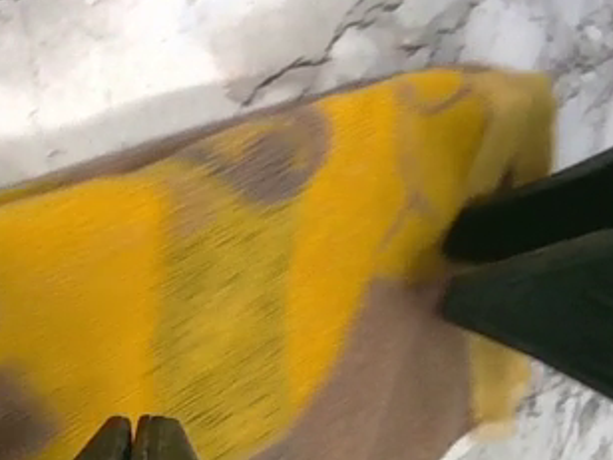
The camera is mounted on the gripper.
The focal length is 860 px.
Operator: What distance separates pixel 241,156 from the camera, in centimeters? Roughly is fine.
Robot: 20
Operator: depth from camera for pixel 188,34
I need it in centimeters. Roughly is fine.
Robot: 20
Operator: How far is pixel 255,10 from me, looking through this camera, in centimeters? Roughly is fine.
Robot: 22
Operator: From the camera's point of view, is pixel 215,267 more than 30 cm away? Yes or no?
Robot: no
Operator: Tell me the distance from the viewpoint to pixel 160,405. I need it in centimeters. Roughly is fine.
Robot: 19
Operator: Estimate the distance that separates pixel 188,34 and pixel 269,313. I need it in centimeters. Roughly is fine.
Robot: 7
